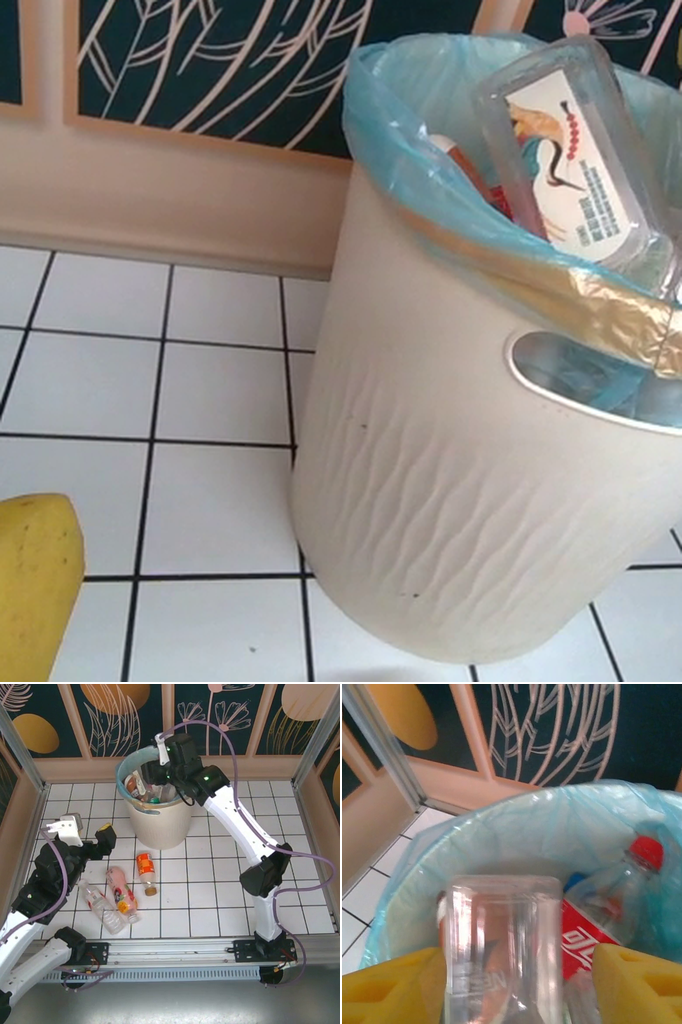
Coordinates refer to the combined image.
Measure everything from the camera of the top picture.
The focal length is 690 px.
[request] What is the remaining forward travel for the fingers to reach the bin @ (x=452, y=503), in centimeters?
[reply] Around 16.5 centimeters
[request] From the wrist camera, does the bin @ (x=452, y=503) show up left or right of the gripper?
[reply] Right
